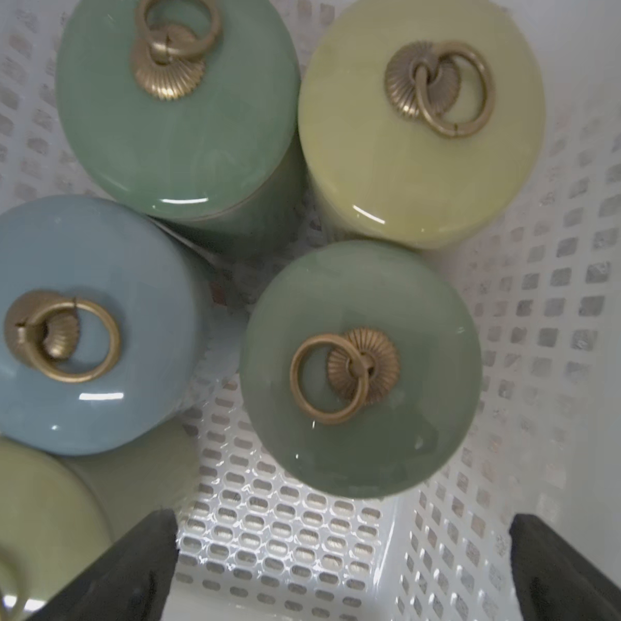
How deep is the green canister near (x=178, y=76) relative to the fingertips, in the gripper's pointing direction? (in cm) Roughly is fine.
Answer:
7 centimetres.
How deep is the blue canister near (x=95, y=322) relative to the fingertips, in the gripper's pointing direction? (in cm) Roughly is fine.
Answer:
4 centimetres.
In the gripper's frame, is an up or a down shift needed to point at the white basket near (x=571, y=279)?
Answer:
Up.
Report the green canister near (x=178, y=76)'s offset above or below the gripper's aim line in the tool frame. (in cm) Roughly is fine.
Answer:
10 centimetres up.
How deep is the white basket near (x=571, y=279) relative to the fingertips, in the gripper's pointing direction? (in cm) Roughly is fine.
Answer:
5 centimetres.
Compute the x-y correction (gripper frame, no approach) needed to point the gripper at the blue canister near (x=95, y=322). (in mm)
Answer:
79 millimetres left; 40 millimetres up.
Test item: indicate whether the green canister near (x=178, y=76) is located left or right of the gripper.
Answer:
Left.
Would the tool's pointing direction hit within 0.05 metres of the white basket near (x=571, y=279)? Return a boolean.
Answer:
False
